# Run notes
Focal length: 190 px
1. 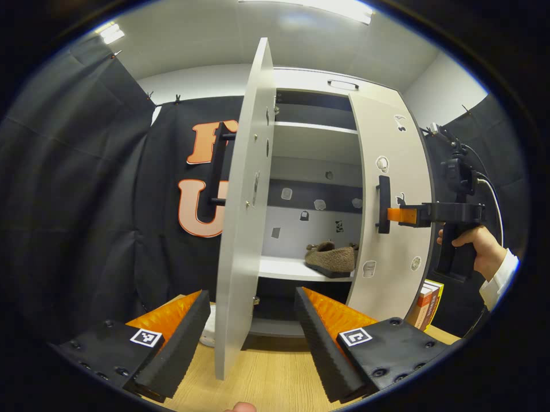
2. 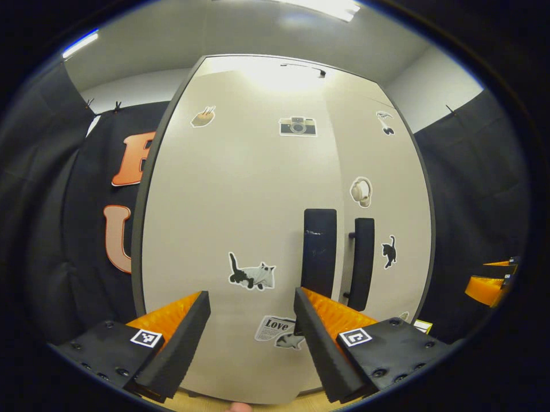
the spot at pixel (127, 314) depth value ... 53.9 cm.
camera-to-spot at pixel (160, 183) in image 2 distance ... 22.7 cm.
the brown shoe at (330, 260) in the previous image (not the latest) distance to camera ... 43.0 cm.
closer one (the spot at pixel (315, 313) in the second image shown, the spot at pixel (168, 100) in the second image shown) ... The spot at pixel (315, 313) in the second image shown.
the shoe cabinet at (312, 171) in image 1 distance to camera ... 76.4 cm.
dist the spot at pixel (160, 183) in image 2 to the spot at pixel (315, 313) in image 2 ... 26.1 cm.
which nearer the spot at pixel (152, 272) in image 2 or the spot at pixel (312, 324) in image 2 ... The spot at pixel (312, 324) in image 2.
